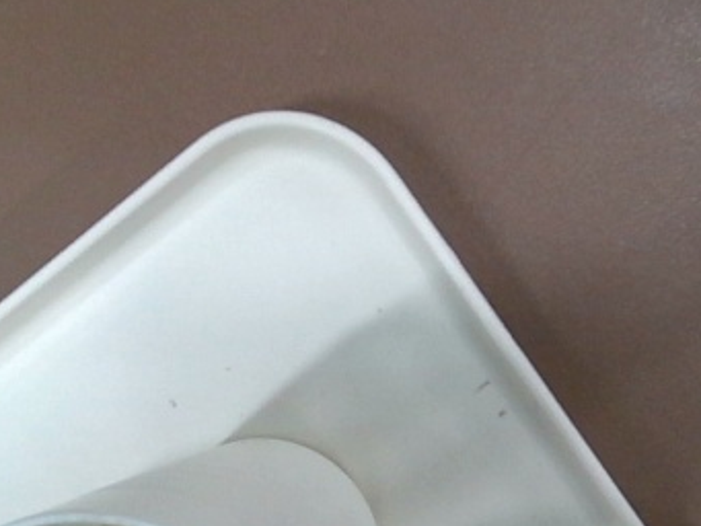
<question>Estimate the camera's range to pixel (x=537, y=471). (in metres) A rough figure will do.</question>
<answer>~0.19 m</answer>
<question>distance from camera to pixel (x=276, y=138)? (in metres) A rough figure will do.</question>
<answer>~0.19 m</answer>
<question>depth of pixel (x=673, y=101)
(in metres) A rough figure will do.</question>
<answer>~0.18 m</answer>
<question>Determine whether pixel (x=169, y=202) is located at a distance greater than 0.11 m from the camera. (yes/no)</question>
<answer>Yes</answer>
<question>Pixel (x=593, y=87) to pixel (x=673, y=101), how far? (in metres) A rough figure will do.</question>
<answer>~0.02 m</answer>
<question>Depth to pixel (x=593, y=87), please. (in metres) A rough figure will do.</question>
<answer>~0.18 m</answer>
